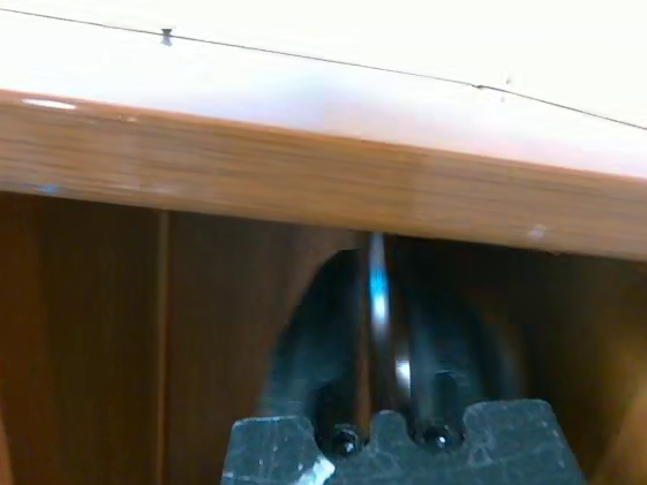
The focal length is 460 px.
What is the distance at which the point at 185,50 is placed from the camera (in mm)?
89

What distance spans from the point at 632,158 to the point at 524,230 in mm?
22

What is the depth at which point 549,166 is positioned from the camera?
0.06 m

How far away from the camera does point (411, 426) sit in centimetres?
6.6

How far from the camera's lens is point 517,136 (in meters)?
0.07

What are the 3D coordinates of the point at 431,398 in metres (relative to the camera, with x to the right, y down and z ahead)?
(0.016, 0.023, 0.067)

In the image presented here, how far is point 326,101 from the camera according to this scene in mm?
68

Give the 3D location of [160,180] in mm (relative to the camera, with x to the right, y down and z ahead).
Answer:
(-21, -8, 58)

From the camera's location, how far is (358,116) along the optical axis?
6.4 centimetres

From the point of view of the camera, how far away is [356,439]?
0.06 meters

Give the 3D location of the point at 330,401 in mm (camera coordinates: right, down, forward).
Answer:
(1, 23, 67)

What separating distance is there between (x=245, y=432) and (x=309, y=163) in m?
0.04

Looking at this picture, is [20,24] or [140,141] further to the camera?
[20,24]

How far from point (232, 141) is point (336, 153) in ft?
0.04

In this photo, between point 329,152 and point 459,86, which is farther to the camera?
point 459,86

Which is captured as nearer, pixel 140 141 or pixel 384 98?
pixel 140 141

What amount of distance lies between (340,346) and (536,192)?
0.04 metres

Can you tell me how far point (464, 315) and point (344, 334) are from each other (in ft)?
0.07

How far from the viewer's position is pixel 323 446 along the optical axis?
6.1cm

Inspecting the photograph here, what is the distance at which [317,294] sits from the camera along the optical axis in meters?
0.08
